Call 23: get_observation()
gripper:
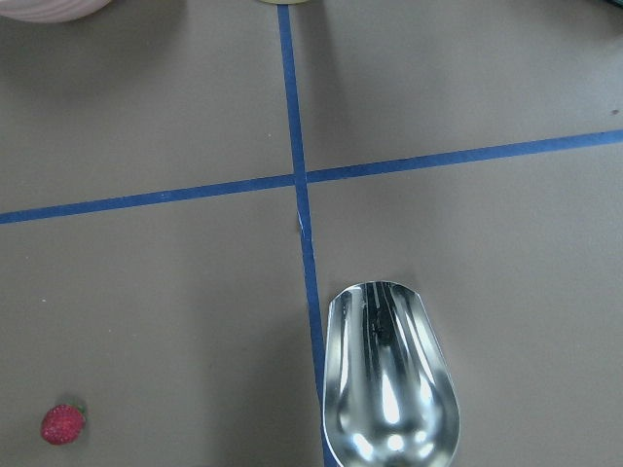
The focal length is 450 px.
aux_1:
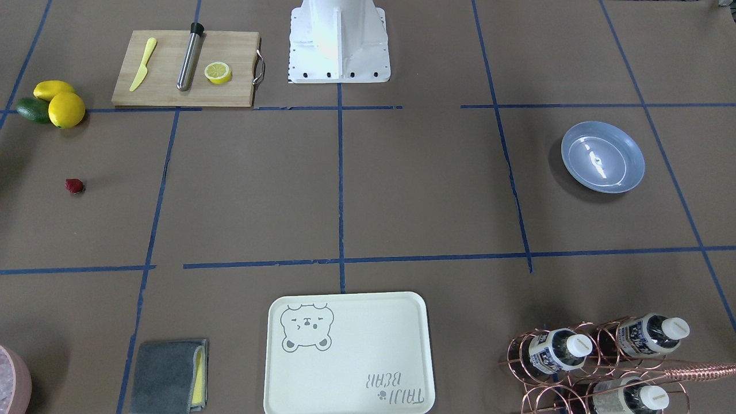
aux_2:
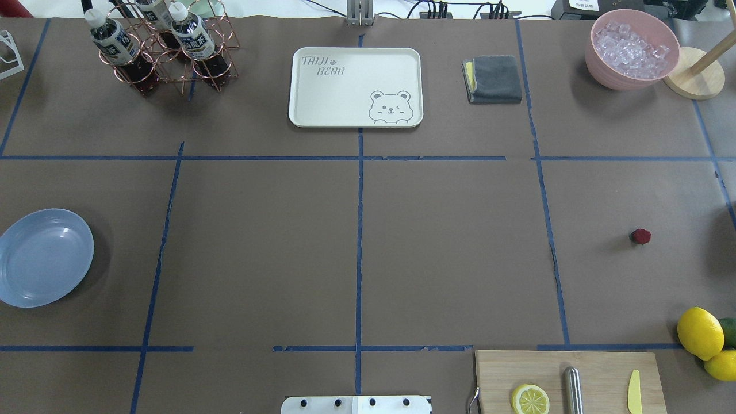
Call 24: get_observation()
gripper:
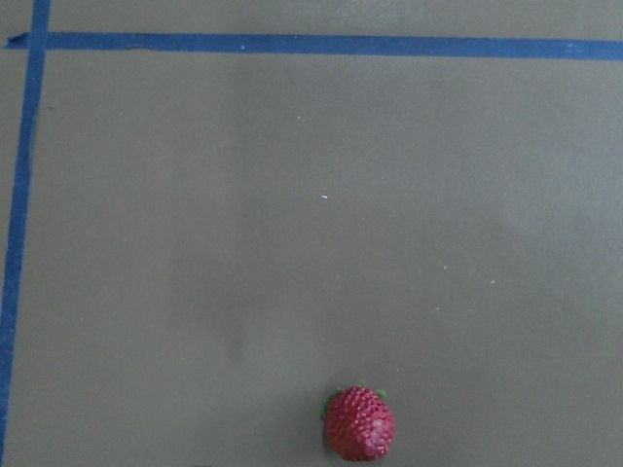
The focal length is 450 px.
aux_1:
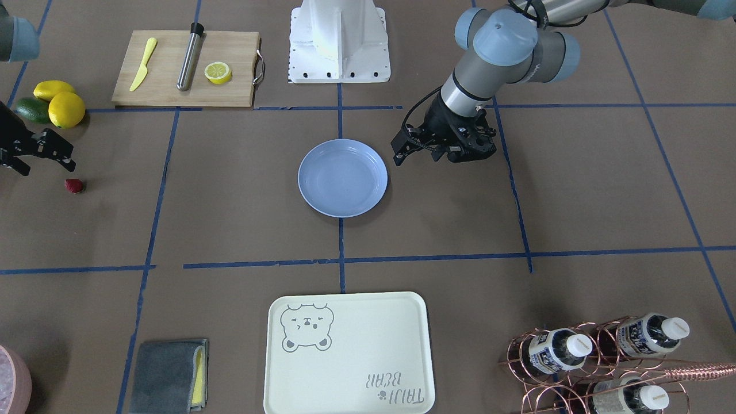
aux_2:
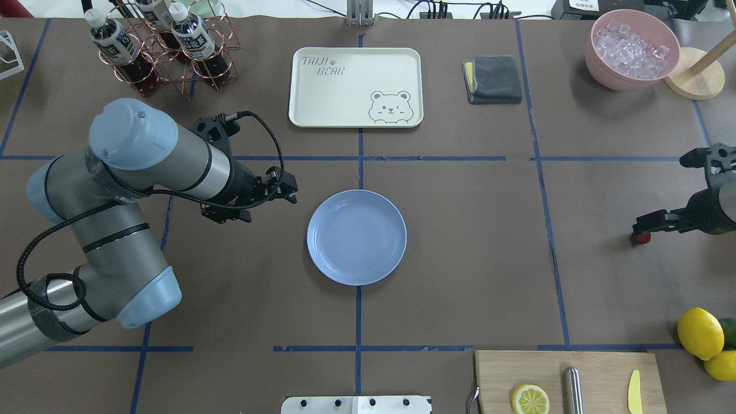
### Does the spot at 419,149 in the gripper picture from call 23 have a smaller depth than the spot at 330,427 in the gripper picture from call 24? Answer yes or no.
no

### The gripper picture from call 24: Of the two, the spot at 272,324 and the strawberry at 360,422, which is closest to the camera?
the strawberry at 360,422

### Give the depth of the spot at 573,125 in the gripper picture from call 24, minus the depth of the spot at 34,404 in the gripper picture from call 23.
-17.4 centimetres

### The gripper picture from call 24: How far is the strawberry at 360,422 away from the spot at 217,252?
10.5 centimetres

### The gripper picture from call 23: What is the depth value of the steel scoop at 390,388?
34.3 centimetres

